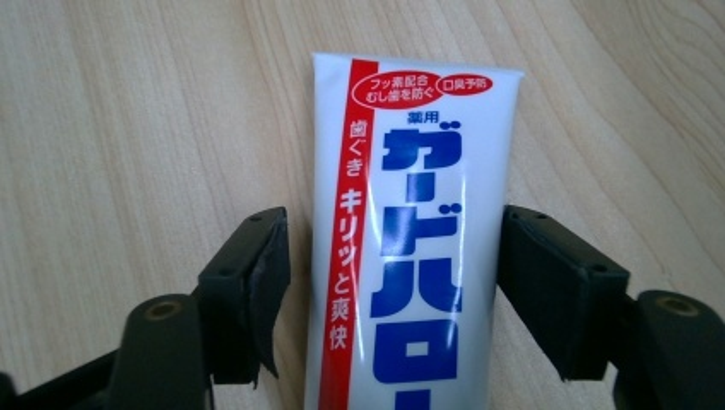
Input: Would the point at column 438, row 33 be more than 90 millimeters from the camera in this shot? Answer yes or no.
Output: Yes
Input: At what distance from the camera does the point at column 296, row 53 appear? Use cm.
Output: 11.8 centimeters
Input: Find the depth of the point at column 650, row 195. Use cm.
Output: 11.7 centimeters
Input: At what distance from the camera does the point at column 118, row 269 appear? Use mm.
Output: 107 millimeters
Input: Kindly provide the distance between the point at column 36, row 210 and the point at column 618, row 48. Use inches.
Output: 7.4 inches
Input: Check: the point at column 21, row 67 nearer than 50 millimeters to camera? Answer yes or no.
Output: No
